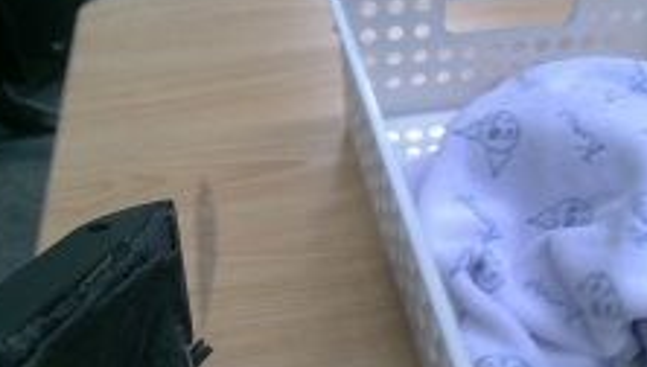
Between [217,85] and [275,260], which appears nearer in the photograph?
[275,260]

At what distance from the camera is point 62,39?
146.5cm

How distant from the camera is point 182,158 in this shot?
0.35 metres

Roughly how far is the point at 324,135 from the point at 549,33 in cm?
14.4

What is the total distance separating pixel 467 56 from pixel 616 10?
0.09 meters

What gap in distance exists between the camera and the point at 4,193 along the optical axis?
4.155 ft

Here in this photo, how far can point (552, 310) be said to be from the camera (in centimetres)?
22.8

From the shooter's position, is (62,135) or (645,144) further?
(62,135)

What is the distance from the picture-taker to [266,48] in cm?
42.9

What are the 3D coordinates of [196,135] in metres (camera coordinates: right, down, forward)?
(-0.068, -0.026, 0.368)

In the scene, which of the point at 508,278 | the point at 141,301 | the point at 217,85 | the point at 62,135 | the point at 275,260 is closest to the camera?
the point at 141,301

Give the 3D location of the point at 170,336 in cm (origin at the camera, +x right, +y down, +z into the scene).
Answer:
(-2.0, 2.1, 8.8)

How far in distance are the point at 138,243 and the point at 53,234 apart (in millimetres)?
259

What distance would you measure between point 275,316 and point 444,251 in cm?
8.3

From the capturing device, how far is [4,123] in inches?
53.63

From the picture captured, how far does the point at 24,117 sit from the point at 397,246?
1.28 meters

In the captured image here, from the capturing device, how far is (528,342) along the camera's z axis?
0.23 metres

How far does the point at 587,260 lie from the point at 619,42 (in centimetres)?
21.2

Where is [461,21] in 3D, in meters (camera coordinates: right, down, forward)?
(0.099, -0.115, 0.444)

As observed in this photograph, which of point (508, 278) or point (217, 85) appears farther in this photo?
point (217, 85)

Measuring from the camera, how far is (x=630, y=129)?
0.23 meters

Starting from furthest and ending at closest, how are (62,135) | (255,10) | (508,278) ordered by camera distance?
(255,10)
(62,135)
(508,278)

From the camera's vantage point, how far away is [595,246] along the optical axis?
0.21 metres
